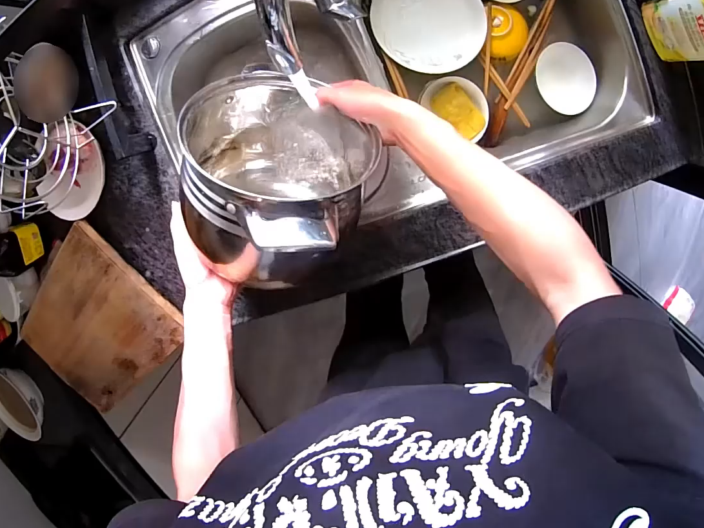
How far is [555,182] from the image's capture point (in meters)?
0.54

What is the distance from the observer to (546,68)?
1.893 feet

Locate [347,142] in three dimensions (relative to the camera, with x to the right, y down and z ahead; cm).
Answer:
(-0.5, -15.7, 50.3)

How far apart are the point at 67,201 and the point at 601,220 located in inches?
67.21

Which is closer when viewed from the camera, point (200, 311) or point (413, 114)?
point (413, 114)

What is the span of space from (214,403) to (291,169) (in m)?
0.33

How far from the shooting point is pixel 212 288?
471 millimetres

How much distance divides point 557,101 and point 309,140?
1.449 ft

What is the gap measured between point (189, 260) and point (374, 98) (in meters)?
0.29

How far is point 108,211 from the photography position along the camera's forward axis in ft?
1.95

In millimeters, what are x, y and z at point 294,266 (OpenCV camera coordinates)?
(-74, 4, 513)

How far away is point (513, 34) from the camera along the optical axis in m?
0.58

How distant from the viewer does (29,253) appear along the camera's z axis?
56.3 cm

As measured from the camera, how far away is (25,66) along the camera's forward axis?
1.348 ft

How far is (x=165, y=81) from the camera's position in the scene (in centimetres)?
53.5

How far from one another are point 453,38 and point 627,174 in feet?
1.23

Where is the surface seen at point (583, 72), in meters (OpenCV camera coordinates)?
(0.430, -0.331, 0.571)

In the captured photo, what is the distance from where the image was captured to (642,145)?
1.651 ft

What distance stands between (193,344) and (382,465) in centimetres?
30.3
